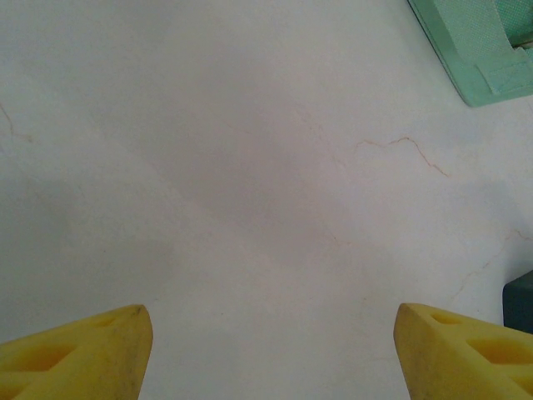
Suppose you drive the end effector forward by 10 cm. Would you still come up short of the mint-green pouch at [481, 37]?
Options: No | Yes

Yes

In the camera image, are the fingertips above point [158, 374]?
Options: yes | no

yes

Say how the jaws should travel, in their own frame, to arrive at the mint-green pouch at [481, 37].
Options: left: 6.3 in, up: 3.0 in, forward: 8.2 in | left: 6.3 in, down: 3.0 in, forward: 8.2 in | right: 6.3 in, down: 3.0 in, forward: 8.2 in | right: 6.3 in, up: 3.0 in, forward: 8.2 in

right: 6.3 in, up: 3.0 in, forward: 8.2 in

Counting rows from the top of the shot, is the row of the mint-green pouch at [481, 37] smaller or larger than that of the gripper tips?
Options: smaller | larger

smaller

